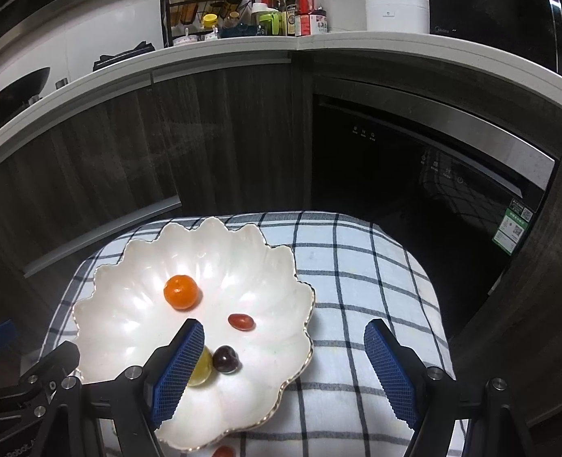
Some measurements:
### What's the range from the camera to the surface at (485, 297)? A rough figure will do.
0.33 m

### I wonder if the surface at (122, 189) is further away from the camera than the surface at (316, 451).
yes

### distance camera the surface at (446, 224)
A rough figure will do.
0.39 m

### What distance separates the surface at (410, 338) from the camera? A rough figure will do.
0.24 m

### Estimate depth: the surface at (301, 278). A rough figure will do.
0.33 m

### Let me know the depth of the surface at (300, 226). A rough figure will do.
0.41 m

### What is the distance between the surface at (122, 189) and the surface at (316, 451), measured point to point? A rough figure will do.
0.65 m

